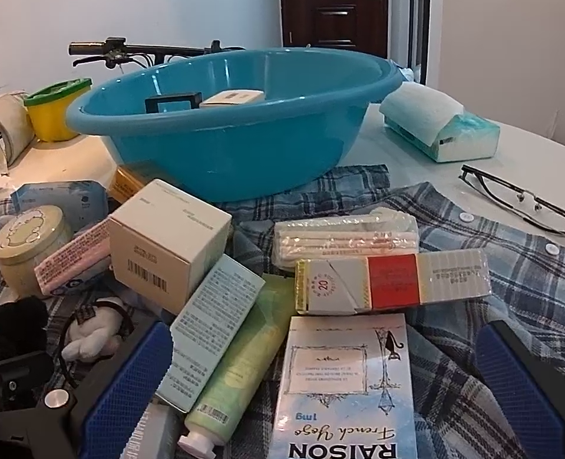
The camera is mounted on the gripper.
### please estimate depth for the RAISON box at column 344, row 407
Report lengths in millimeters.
129 mm

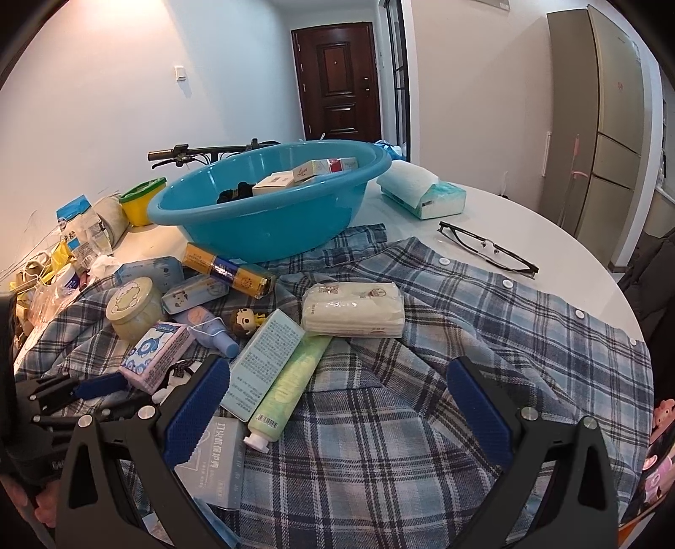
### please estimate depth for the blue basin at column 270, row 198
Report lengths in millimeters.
199 mm

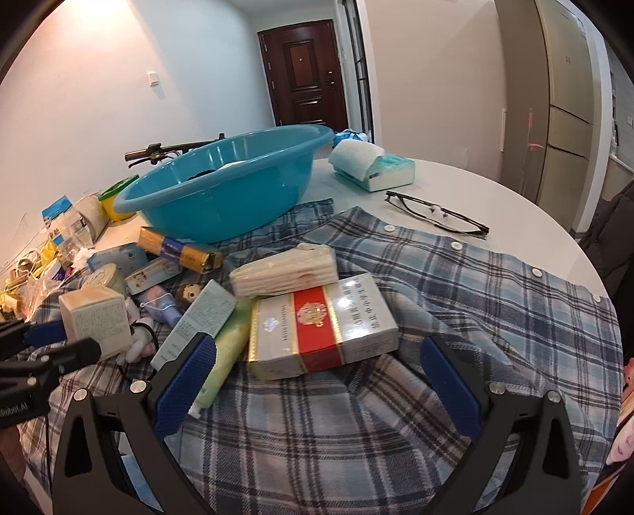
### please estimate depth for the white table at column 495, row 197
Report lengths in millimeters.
299 mm

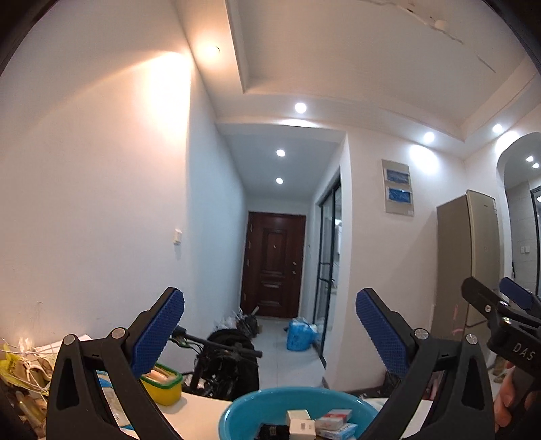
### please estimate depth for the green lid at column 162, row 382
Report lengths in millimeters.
372 mm

